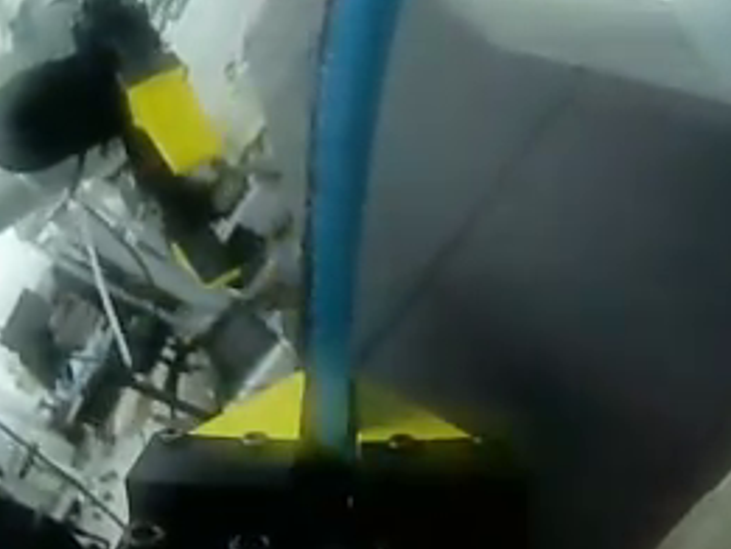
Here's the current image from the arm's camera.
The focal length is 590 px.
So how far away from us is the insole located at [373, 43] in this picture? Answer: 7.0 centimeters.
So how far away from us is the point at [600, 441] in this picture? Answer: 32.2 centimeters.
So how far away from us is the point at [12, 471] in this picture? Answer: 389.8 centimeters.
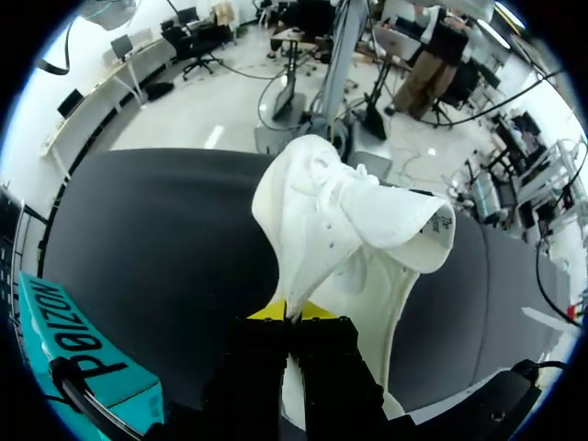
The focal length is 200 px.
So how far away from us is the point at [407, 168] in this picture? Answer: 130.2 centimeters.
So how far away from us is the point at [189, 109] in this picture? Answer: 151.7 centimeters.
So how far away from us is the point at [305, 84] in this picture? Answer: 170.9 centimeters.
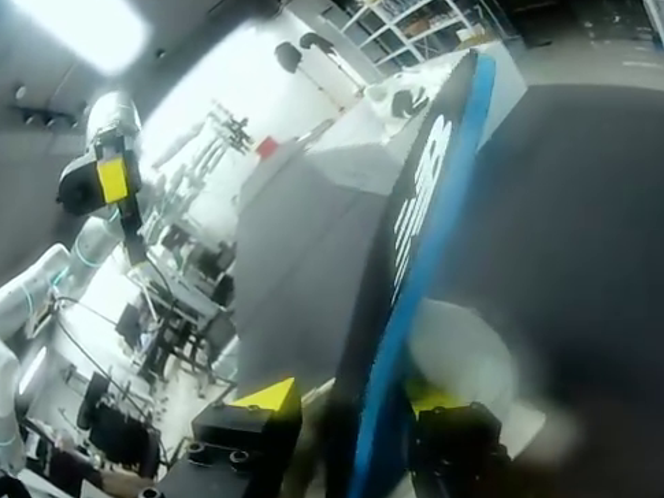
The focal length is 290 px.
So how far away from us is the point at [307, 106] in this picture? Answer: 428.1 centimeters.
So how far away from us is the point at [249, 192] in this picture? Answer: 211.4 centimeters.
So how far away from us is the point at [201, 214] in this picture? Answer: 410.6 centimeters.
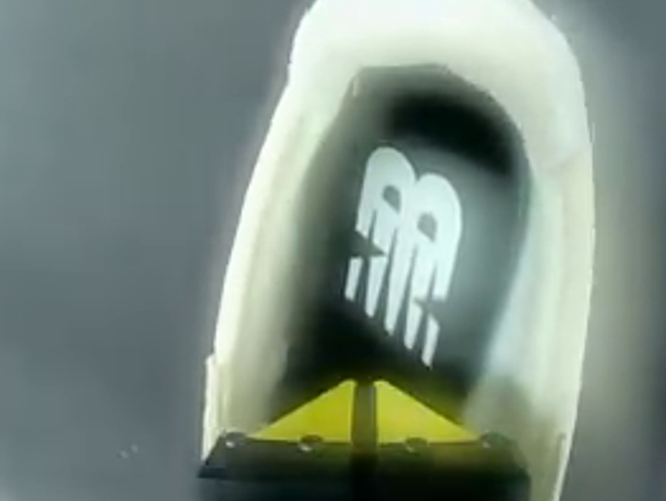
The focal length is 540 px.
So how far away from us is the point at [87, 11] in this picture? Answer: 19.9 centimeters.
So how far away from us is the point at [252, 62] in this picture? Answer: 18.7 centimeters.
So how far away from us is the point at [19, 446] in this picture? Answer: 24.3 centimeters.
